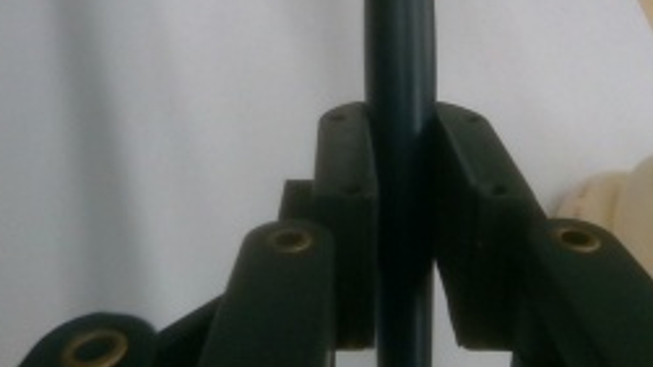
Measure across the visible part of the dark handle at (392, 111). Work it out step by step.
Real size ≈ 1.1 cm
Endpoints: (368, 112), (435, 111)
Size in the image = sqrt((435 - 368)^2 + (112 - 111)^2) = 67 px
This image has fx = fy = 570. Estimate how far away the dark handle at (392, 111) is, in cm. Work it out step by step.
Depth = focal length * real size / size in the image = 570 * 1.1 / 67 = 9.4 cm
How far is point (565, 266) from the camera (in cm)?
6.2
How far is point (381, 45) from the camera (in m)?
0.09
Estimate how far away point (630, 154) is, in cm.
32.6
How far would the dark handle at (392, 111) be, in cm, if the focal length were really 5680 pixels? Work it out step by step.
Depth = focal length * real size / size in the image = 5680 * 1.1 / 67 = 93.3 cm
